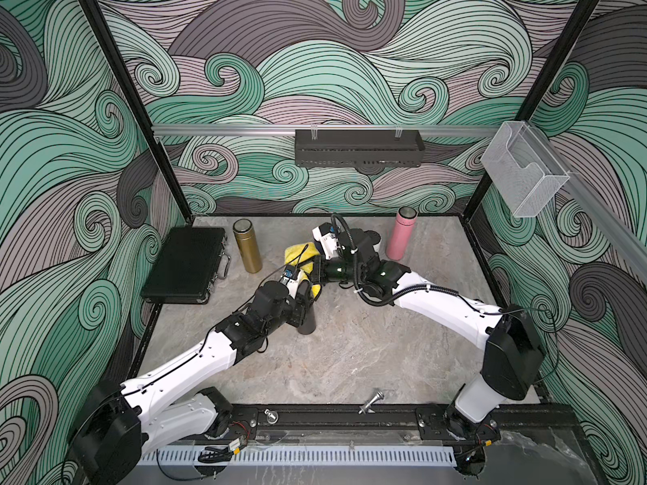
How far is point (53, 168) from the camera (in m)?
0.634
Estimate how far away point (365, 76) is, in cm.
86.2
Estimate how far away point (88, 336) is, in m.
0.735
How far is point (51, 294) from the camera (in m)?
0.635
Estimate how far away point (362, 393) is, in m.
0.798
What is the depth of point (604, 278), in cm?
69.4
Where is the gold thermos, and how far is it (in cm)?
(243, 230), 89.8 cm
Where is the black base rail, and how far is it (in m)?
(252, 424), 0.742 m
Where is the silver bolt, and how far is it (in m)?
(379, 395), 0.772 m
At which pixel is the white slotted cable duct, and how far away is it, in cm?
(182, 456), 71.1 cm
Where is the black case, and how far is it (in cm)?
(187, 267), 100.2 cm
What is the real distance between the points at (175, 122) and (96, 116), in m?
0.240
